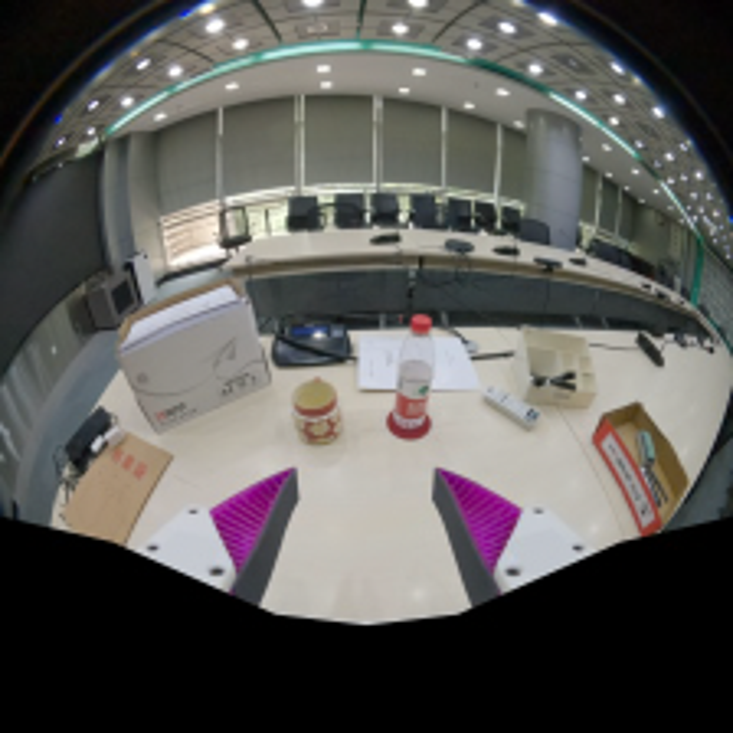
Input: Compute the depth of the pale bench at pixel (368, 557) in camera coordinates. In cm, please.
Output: 34.5 centimeters
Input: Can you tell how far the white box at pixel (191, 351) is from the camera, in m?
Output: 0.488 meters
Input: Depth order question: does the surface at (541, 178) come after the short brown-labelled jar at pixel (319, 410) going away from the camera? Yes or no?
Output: yes
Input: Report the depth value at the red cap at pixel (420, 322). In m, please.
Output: 0.419 meters
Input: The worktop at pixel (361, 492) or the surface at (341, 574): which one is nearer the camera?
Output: the surface at (341, 574)
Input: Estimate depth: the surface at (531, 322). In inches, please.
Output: 92.9 inches
